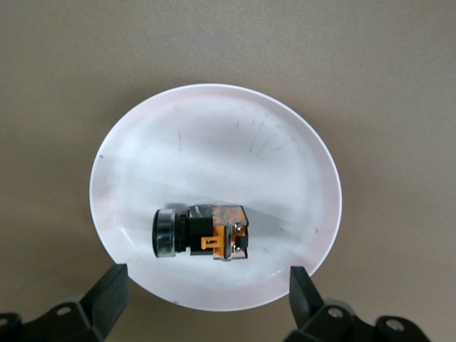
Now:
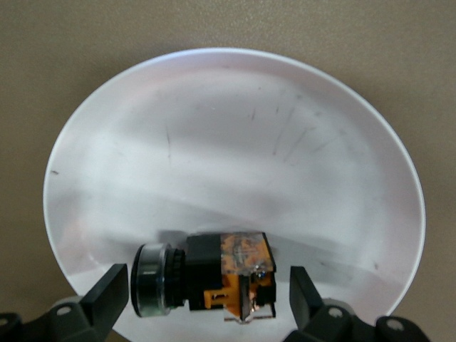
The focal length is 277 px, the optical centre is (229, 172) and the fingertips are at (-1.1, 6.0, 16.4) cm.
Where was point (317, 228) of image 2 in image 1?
[276, 202]
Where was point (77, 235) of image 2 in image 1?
[108, 203]
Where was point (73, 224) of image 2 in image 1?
[106, 194]
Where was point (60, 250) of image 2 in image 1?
[96, 213]
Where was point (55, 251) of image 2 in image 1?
[93, 213]
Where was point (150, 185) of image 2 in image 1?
[164, 169]
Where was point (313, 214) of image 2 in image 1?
[274, 192]
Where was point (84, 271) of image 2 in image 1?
[110, 230]
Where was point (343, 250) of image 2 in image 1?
[293, 219]
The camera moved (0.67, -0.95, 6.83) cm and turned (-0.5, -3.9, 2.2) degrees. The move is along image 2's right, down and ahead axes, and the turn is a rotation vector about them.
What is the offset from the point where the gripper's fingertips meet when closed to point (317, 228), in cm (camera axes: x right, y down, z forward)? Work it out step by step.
Same point in image 1: (276, 202)
Lens distortion: small
Corrected for the turn = (276, 202) rotated by (0.5, 3.9, -2.2) degrees = (297, 198)
Parallax in y = 198 - 228 = -30 px
Pixels from centre = 198 - 172 = 26 px
Depth = (focal length * move down - pixels from centre * move ahead) / parallax = (277 * (-0.95) - 26 * 6.83) / (-30) = (-263.15 - 177.58) / (-30) = -440.73 / (-30) = 14.7 cm
Right of the camera = (x - centre x) * depth / focal length = (317 - 229) * 14.7 / 277 = 4.7 cm
Down from the camera = (y - centre y) * depth / focal length = (228 - 172) * 14.7 / 277 = 3.0 cm
Offset = (right, down, depth) - fingertips = (4.7, 3.0, 14.7) - (-1.1, 6.0, 16.4) = (5.8, -3.0, -1.7) cm
Is that point where the fingertips would close? no
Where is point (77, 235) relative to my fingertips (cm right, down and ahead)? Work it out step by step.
Same point in image 1: (108, 203)
Lens distortion: small
Corrected for the turn = (108, 203) rotated by (0.5, 3.9, -2.2) degrees = (131, 204)
Parallax in x = 131 - 77 = 54 px
Pixels from centre = 131 - 229 = -98 px
Depth = (focal length * move right - pixels from centre * move ahead) / parallax = (277 * 0.67 - (-98) * 6.83) / 54 = (185.59 - (-669.34)) / 54 = 854.93 / 54 = 15.8 cm
Right of the camera = (x - centre x) * depth / focal length = (77 - 229) * 15.8 / 277 = -8.7 cm
Down from the camera = (y - centre y) * depth / focal length = (235 - 172) * 15.8 / 277 = 3.6 cm
Offset = (right, down, depth) - fingertips = (-8.7, 3.6, 15.8) - (-1.1, 6.0, 16.4) = (-7.6, -2.4, -0.6) cm
Is that point where the fingertips would close? no
